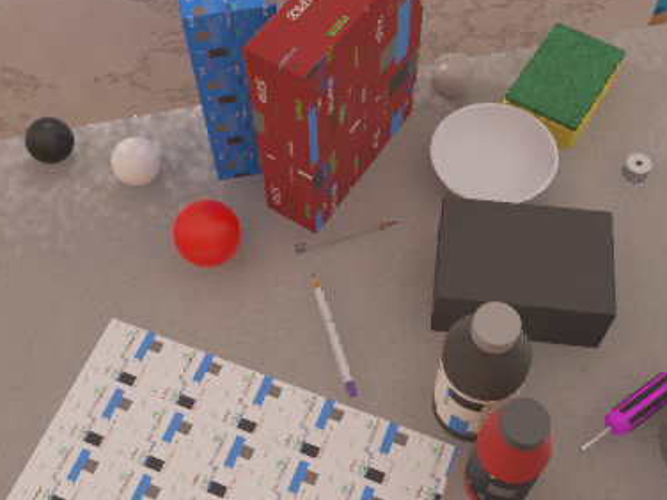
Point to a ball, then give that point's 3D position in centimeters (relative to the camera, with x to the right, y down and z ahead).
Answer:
[48,140], at (-25.1, -9.6, 76.3)

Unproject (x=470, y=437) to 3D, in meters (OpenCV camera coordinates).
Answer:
(0.102, 0.139, 0.646)

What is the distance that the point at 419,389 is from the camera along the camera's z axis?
0.678 m

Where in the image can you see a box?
[527,268]

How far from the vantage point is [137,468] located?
2.135ft

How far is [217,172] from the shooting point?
772 millimetres

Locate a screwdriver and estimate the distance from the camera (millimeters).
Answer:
[639, 405], 648 millimeters

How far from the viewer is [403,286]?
72.5cm

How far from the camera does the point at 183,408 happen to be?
674 mm

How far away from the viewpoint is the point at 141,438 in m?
0.662

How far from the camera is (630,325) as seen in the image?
27.65 inches

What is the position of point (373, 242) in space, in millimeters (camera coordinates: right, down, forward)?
(34, -7, 747)

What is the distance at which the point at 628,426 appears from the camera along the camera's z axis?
0.643 m
